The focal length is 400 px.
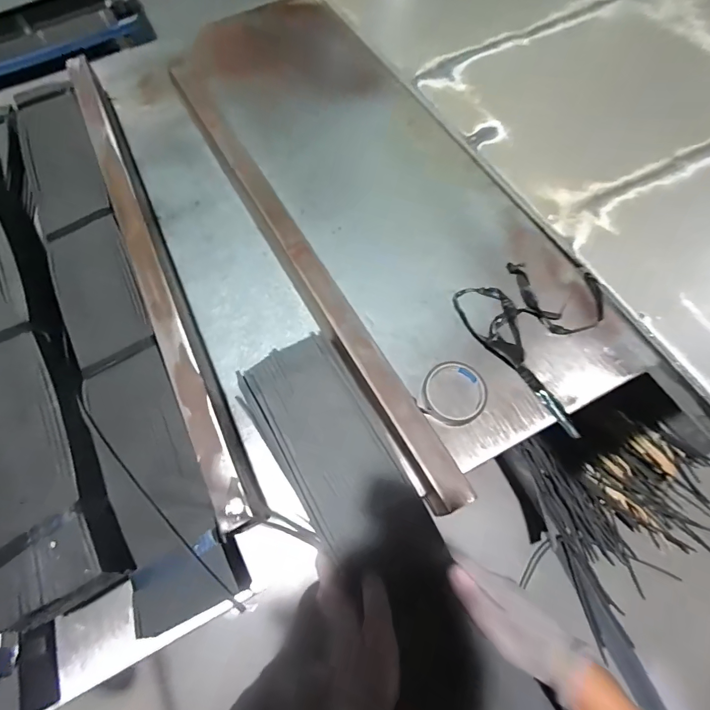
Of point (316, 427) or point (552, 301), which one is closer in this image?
point (316, 427)

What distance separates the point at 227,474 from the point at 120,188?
503 mm

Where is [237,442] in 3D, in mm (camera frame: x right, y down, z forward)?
(-161, 120, 529)

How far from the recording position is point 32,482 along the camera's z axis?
411 mm

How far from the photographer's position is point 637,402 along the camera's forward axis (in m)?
1.245

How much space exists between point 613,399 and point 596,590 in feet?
1.883

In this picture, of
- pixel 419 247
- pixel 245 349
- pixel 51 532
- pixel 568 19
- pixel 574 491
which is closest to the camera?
pixel 51 532

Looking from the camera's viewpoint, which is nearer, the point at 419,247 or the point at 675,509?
the point at 419,247

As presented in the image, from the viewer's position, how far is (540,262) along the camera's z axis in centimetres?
66.3

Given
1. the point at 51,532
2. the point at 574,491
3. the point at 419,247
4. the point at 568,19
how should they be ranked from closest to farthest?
the point at 51,532, the point at 419,247, the point at 568,19, the point at 574,491

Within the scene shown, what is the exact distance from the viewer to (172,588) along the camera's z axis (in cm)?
41.6

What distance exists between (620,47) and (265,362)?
106.2 cm

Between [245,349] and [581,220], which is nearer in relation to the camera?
[245,349]

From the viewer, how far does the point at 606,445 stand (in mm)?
1263

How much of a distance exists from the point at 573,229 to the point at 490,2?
91.0 cm

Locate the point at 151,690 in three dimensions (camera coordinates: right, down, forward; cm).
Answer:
(-60.9, 100.0, 112.6)

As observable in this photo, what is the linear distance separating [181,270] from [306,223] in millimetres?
226

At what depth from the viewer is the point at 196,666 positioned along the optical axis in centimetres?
118.0

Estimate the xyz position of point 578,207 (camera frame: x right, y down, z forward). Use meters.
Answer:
(0.379, -0.250, 0.701)

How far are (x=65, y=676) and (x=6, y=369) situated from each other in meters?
0.368

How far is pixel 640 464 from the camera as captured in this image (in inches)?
49.82

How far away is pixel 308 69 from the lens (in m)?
0.831

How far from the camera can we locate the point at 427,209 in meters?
0.723
